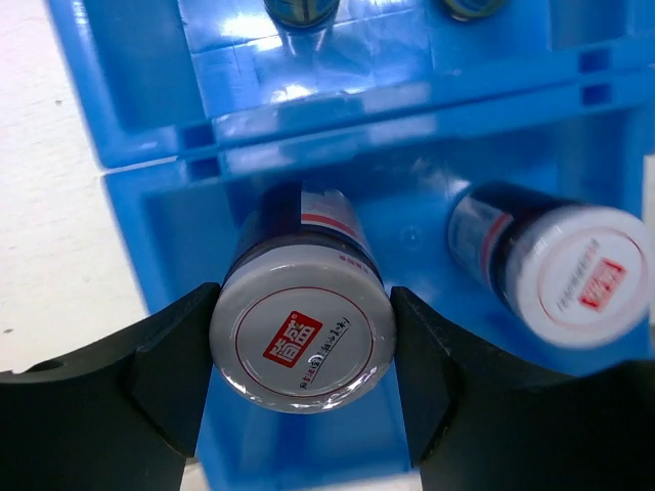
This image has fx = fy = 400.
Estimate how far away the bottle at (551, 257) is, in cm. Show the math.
Physical size ≈ 5.9 cm
Endpoints: (535, 332), (565, 199)
Apparent size = sqrt((565 - 535)^2 + (332 - 199)^2) = 136 px
Depth = focal length * physical size / apparent size = 400 * 5.9 / 136 = 17.4 cm
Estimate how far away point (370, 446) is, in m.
0.186
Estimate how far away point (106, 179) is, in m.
0.141
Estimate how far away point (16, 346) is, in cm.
28.4
